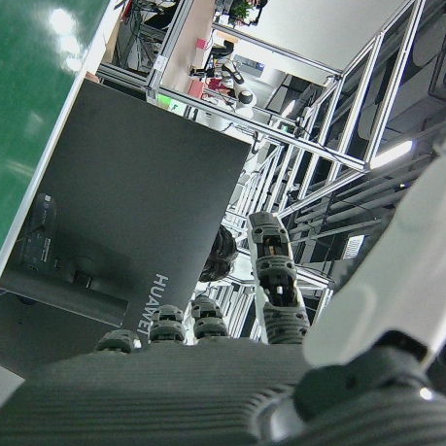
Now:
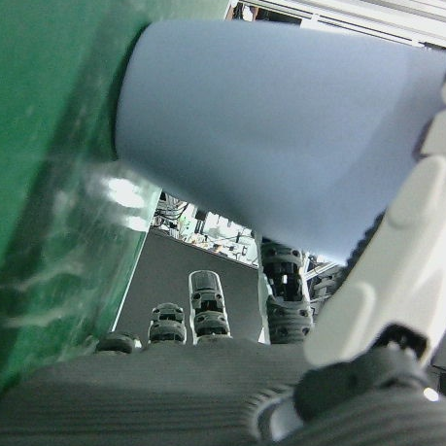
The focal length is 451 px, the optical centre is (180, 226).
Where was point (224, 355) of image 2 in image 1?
on the gripper
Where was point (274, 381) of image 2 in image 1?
on the gripper
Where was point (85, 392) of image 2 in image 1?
on the gripper
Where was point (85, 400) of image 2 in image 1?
on the gripper
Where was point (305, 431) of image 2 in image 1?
on the gripper
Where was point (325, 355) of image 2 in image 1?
on the gripper
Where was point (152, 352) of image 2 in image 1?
on the gripper
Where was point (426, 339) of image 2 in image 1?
on the gripper
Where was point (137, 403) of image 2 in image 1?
on the gripper
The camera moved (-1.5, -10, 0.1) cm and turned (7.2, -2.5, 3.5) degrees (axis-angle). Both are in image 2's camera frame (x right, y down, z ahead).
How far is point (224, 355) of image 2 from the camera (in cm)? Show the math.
In image 1: it moves with the camera, so can't triangulate
Estimated depth ≈ 9.6 cm
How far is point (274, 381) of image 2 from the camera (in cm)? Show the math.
In image 1: it moves with the camera, so can't triangulate
Estimated depth ≈ 8.3 cm
